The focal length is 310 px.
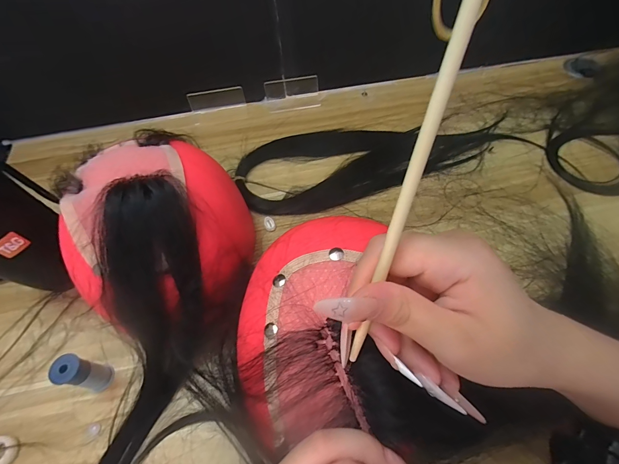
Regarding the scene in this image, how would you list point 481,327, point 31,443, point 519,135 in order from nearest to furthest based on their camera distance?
point 481,327
point 31,443
point 519,135

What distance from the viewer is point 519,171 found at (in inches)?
15.32

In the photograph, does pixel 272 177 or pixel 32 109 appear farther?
pixel 32 109

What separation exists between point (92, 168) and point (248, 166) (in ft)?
0.611

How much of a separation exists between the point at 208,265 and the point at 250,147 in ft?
0.744

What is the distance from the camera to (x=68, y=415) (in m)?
0.265

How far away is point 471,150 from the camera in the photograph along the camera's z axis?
411mm

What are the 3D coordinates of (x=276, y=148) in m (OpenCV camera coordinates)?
(-0.046, -0.114, 0.428)

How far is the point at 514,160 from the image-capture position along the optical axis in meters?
0.399

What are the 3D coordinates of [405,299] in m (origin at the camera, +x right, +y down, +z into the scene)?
(0.041, 0.029, 0.136)

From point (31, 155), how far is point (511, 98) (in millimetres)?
699

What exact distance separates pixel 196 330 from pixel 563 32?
86.9 cm

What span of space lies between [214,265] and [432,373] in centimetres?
17.6

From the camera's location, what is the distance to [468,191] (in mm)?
371

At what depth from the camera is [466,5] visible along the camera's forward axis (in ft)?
0.329

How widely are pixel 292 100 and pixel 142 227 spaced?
1.106 ft

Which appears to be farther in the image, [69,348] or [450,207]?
[450,207]

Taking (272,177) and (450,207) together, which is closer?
(450,207)

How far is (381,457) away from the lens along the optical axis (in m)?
0.145

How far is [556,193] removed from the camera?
36.6 cm

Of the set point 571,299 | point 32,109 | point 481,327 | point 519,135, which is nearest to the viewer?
point 481,327

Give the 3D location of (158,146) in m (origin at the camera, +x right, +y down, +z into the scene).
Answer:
(-0.131, -0.074, 0.272)

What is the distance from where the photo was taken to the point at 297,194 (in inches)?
15.21
